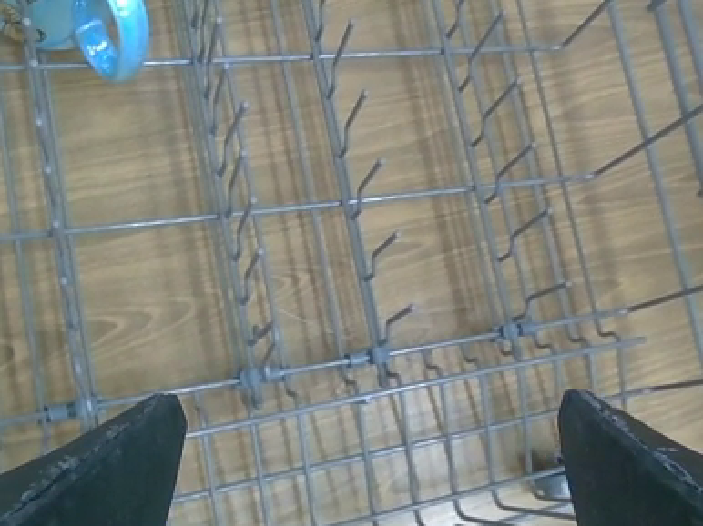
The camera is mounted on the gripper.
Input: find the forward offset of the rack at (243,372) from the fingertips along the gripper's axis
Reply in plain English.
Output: The remaining forward travel before the fingers are even with the rack at (243,372) is 7.4 in.
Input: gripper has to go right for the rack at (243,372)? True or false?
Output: false
